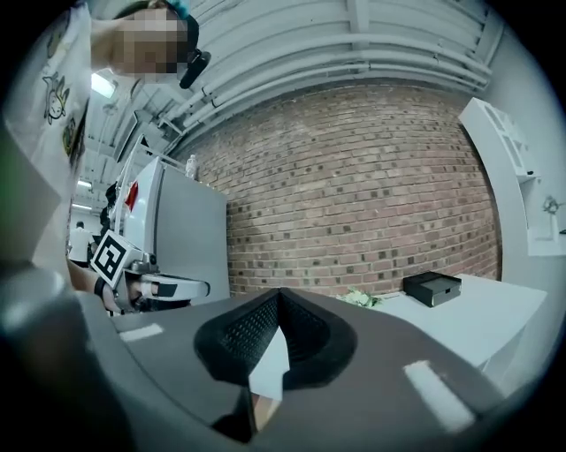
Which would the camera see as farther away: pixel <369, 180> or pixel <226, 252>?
pixel <226, 252>
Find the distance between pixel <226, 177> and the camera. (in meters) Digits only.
1.084
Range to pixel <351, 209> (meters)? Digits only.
0.725
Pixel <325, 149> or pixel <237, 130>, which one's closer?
pixel <325, 149>
